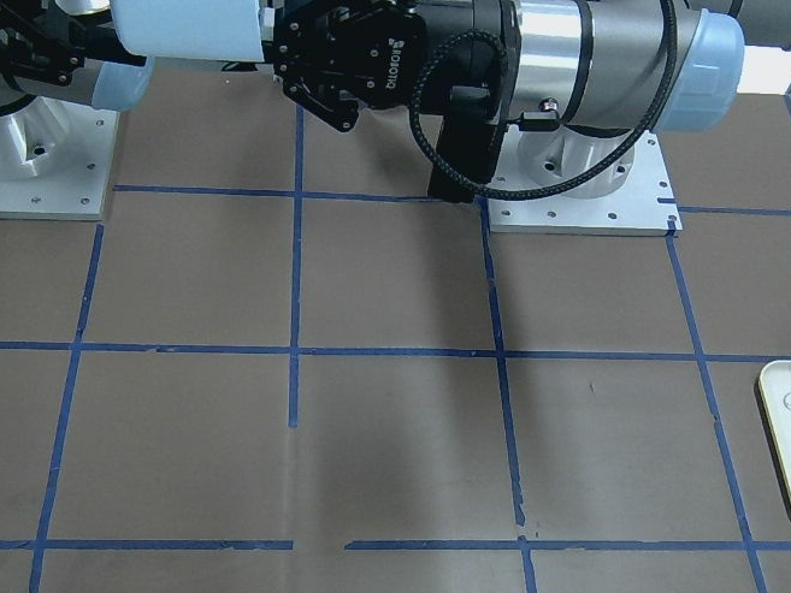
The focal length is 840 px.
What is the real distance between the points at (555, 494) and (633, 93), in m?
0.467
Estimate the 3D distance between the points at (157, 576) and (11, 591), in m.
0.139
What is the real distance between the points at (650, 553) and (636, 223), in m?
0.456
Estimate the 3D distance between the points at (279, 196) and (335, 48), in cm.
56.7
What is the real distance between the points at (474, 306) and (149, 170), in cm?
46.5
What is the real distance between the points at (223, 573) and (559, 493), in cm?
36.4
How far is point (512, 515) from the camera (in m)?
0.879
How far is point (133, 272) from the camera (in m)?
1.018
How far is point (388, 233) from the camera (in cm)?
105.6
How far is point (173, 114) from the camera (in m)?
1.154
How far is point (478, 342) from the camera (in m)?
0.987
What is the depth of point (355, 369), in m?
0.956
